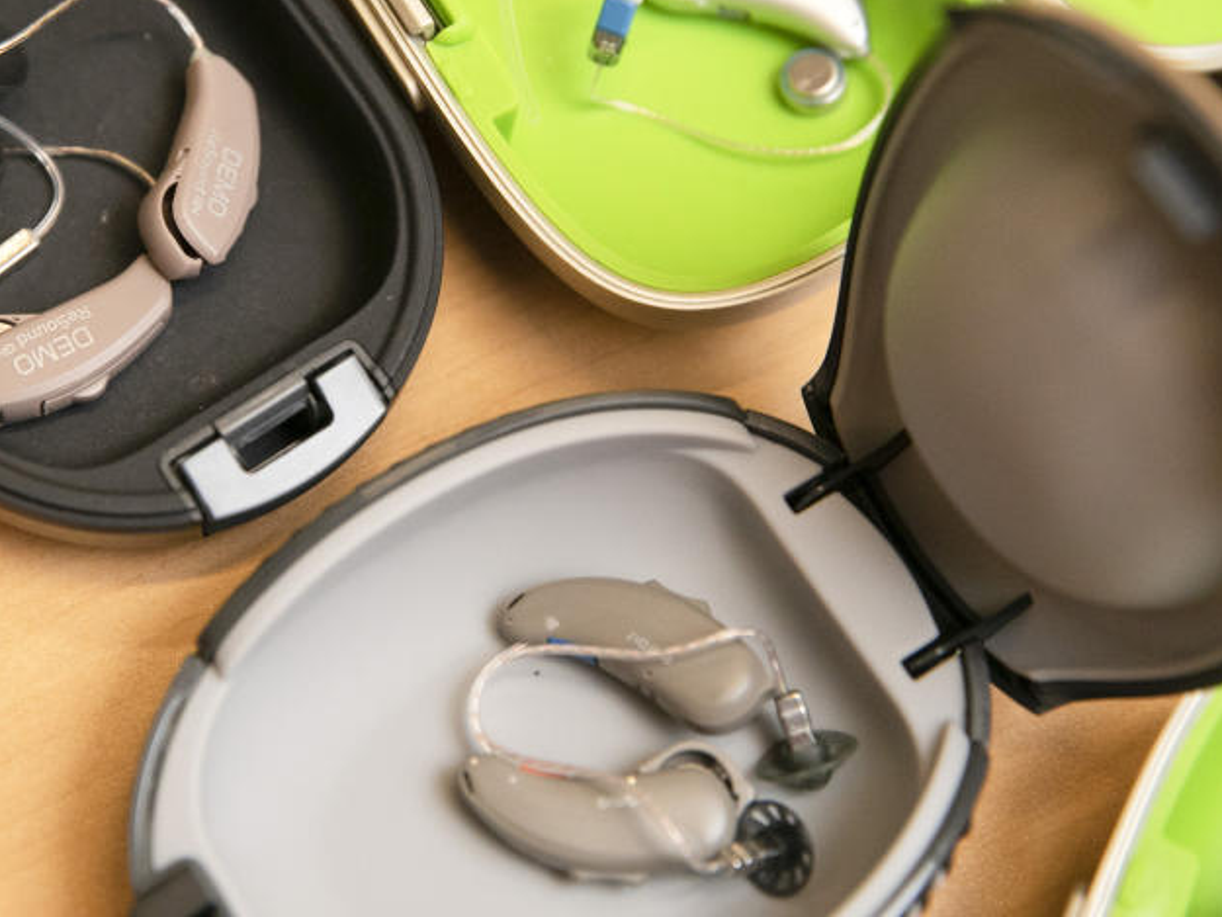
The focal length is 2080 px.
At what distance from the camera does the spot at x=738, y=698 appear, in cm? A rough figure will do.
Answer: 24 centimeters
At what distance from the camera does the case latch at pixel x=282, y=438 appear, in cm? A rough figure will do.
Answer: 26 centimeters
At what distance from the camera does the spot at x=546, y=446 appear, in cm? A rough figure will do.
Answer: 24 centimeters
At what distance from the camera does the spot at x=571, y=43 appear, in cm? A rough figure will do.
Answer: 28 centimeters
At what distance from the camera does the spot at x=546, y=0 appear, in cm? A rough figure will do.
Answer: 29 centimeters
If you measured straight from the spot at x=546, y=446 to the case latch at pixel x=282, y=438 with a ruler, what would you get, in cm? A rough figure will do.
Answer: 4 centimeters
